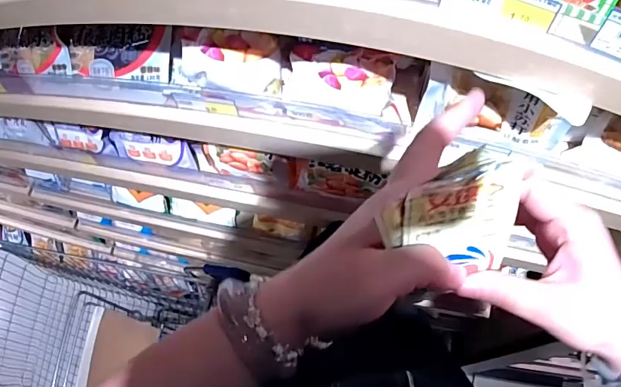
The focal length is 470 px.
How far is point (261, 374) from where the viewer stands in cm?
24.4

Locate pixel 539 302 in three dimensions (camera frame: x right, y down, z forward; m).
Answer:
(0.114, 0.054, 0.208)

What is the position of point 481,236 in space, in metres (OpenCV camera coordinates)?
(0.082, 0.020, 0.212)

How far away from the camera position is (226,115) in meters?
0.51

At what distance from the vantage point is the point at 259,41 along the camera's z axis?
1.471 feet

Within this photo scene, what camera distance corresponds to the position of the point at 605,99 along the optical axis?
0.30 metres

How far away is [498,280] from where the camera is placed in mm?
221

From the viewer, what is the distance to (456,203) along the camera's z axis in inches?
7.84

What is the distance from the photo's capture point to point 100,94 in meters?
0.54

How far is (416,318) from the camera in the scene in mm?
720

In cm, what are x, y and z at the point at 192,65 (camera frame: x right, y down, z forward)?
(-12.7, -13.3, 46.1)

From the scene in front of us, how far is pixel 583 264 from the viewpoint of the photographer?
19.9cm
